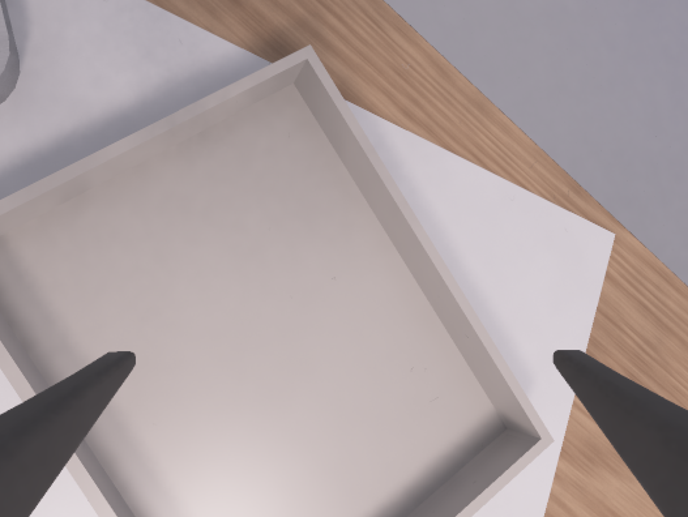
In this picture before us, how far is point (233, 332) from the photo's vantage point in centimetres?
25.9

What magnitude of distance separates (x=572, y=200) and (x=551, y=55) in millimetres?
1331

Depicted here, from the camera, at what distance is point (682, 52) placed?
1637mm

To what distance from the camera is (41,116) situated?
24.7 centimetres

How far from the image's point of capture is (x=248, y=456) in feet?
0.837

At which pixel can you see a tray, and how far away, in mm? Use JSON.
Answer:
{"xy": [250, 333], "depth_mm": 261}

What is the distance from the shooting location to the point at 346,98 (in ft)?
0.964

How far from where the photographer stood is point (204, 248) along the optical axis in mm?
259

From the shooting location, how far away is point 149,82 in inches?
10.34

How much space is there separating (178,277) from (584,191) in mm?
227

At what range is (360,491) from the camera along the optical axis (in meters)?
0.269

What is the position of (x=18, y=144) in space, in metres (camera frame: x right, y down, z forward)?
(-0.137, -0.048, 0.243)

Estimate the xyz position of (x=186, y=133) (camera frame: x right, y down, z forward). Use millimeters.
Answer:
(-69, -54, 253)

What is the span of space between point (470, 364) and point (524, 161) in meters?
0.117
